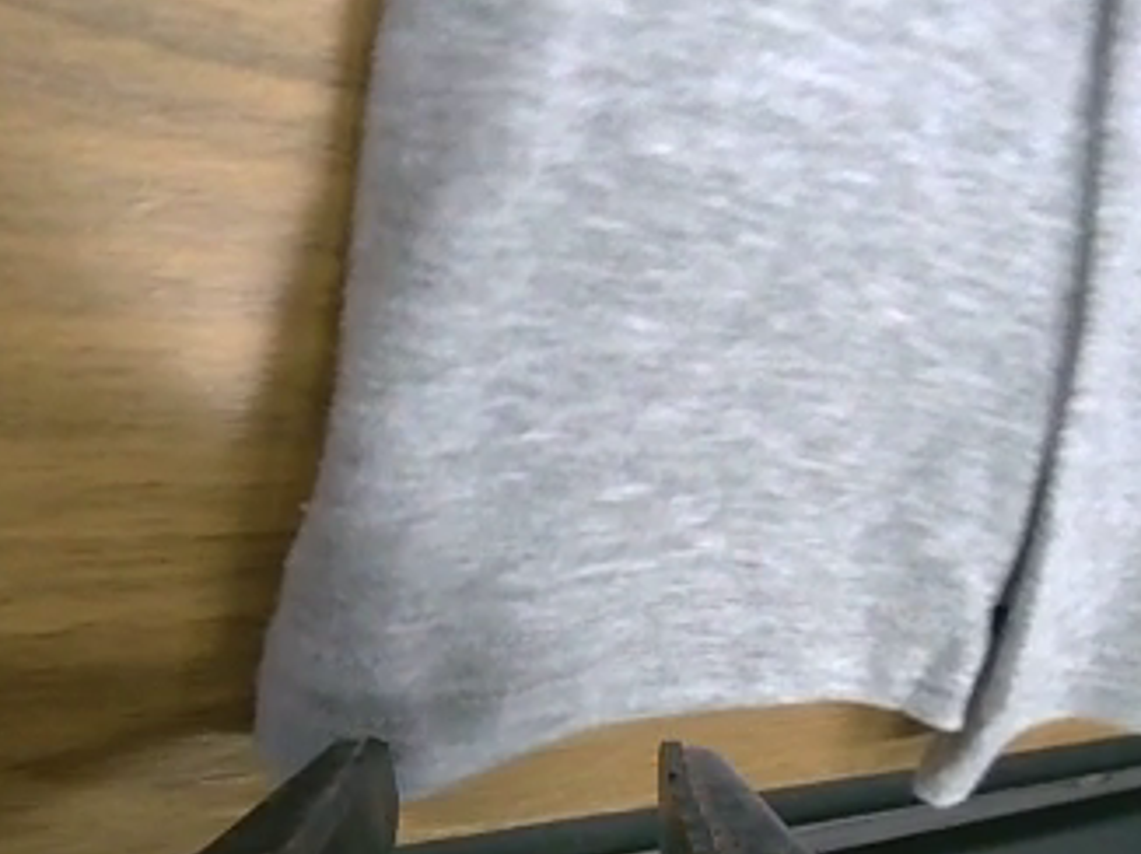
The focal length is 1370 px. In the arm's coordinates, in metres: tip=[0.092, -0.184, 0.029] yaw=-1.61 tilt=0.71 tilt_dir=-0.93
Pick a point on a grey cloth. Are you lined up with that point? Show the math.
Grey cloth: at (890, 159)
Where the gripper would land, going straight down: (440, 704)
Error right in the image: about 0.073 m
Error up in the image: about 0.055 m
Image right, in the arm's axes = (cos(yaw), sin(yaw)) = (cos(-1.61), sin(-1.61)) = (-0.039, -0.999)
Image up, in the arm's axes = (-sin(yaw), cos(yaw)) = (0.999, -0.039)
Move = error right * image right + error up * image up = 0.073 * (-0.039, -0.999) + 0.055 * (0.999, -0.039) = (0.052, -0.075) m
Target = tip + move = (0.092, -0.184) + (0.052, -0.075) = (0.144, -0.259) m
Distance to move = sqrt(0.052^2 + (-0.075)^2) = 0.091 m
Lined up (within 0.02 m)? 0.091 >= 0.02, so no
